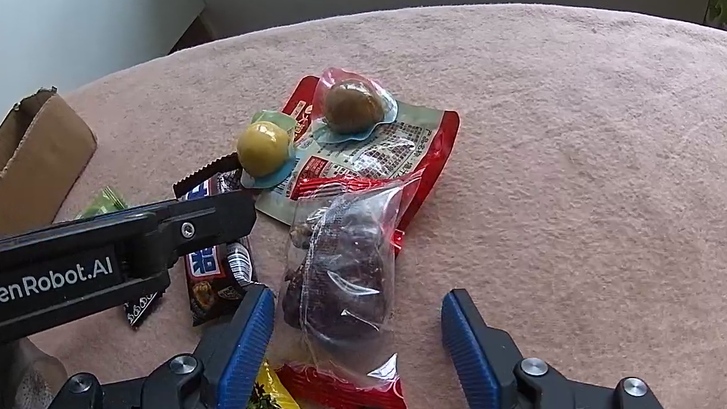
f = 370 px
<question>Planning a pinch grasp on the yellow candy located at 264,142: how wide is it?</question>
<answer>0.026 meters</answer>
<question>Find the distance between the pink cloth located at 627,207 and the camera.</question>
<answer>0.120 meters</answer>
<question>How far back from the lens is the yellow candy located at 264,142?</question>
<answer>0.166 meters</answer>
